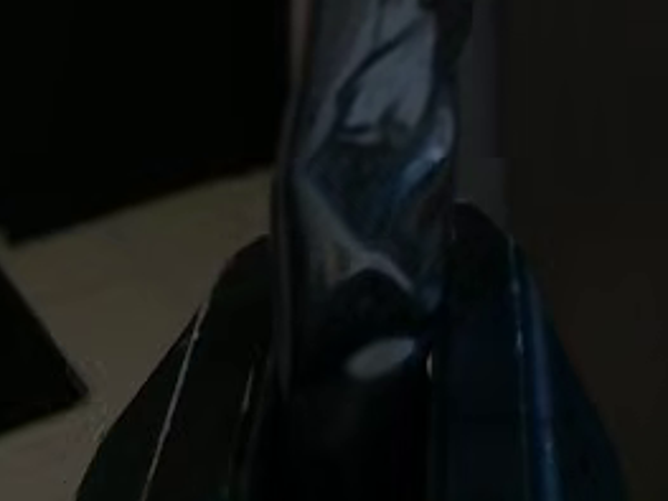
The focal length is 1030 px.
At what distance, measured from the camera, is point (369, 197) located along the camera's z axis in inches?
2.73

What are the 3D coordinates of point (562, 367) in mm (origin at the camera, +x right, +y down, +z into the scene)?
(17, 8, 74)

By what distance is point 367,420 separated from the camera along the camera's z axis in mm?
75

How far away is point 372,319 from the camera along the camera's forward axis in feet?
0.239

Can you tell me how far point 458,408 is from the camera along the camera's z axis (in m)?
0.070

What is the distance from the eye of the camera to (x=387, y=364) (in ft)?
0.244

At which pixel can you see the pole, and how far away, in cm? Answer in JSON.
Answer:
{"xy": [397, 16], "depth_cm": 6.6}

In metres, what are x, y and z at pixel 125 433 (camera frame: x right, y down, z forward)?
(-0.014, 0.012, 0.076)

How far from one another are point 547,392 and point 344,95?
2.5 centimetres

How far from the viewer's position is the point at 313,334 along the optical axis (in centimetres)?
7.3

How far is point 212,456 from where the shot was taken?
0.236ft

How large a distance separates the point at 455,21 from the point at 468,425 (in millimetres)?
27

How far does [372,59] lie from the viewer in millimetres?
66
